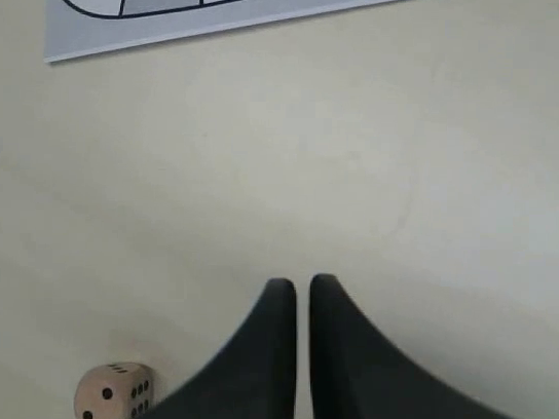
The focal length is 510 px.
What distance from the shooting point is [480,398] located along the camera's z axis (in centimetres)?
23.8

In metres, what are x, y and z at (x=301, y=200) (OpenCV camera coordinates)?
(0.012, -0.005, 0.263)

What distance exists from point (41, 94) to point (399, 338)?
246 millimetres

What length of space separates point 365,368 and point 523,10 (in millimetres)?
229

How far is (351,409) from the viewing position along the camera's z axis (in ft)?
0.208

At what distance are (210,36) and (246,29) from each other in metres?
0.021

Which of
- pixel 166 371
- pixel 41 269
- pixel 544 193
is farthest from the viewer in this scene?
pixel 41 269

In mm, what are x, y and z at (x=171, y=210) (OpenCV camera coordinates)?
(-60, 0, 280)

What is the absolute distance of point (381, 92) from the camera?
10.08 inches

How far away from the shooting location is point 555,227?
23.4cm

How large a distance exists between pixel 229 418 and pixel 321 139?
212 mm

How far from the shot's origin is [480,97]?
245 mm

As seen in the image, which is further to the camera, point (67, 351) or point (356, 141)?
point (67, 351)

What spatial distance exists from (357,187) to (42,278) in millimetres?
188

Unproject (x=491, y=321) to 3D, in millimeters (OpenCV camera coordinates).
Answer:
(99, 52, 239)

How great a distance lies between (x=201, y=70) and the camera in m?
0.280

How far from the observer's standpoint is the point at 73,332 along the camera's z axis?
0.291 m

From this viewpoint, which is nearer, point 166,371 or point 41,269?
point 166,371

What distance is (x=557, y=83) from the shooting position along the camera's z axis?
23.7 centimetres

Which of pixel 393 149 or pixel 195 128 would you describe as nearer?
pixel 393 149

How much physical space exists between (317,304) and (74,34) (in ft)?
0.877

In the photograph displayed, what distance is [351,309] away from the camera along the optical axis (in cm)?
9.8

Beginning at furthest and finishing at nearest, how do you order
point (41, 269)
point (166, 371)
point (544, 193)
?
point (41, 269) > point (166, 371) > point (544, 193)
